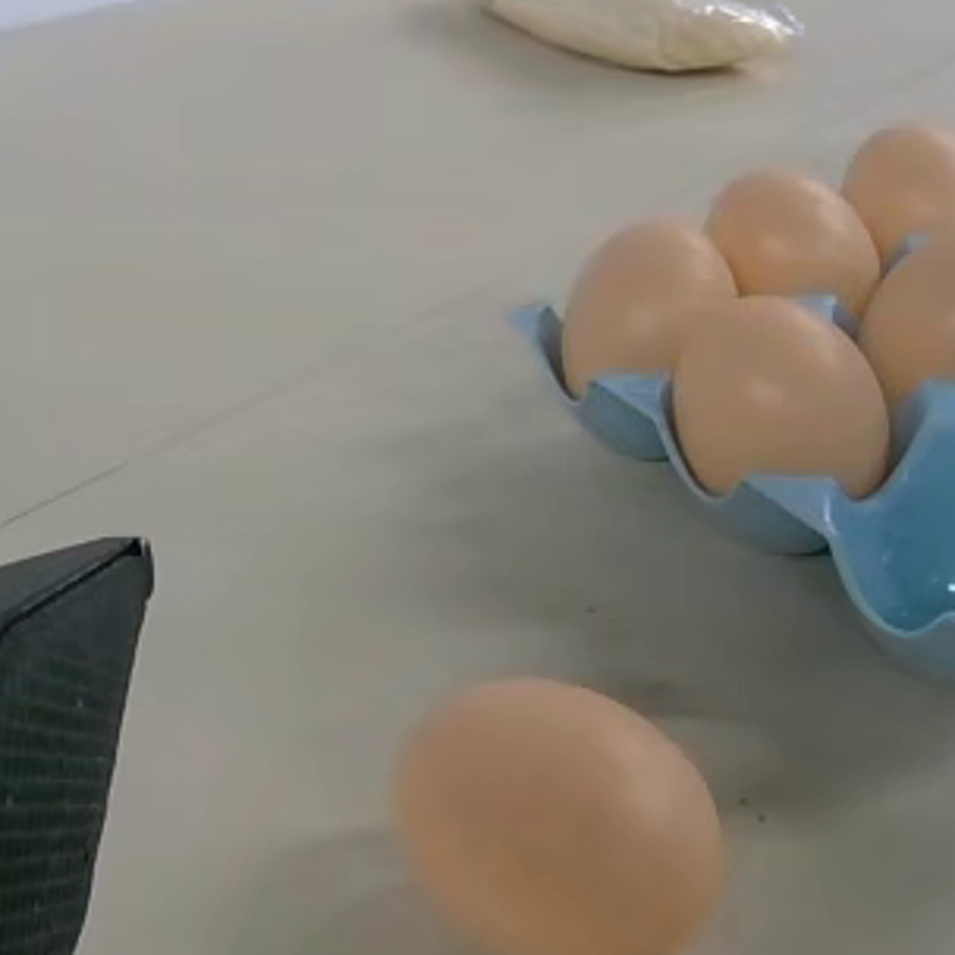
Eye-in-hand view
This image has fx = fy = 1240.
What would you say the width of the egg located at (x=560, y=834) is? Reply in plain English.
The physical width of the egg located at (x=560, y=834) comes out to 47 millimeters.
From this vantage point, how far off is the egg located at (x=560, y=834)? Reply in plain English.
In camera coordinates, the egg located at (x=560, y=834) has a depth of 158 millimeters.
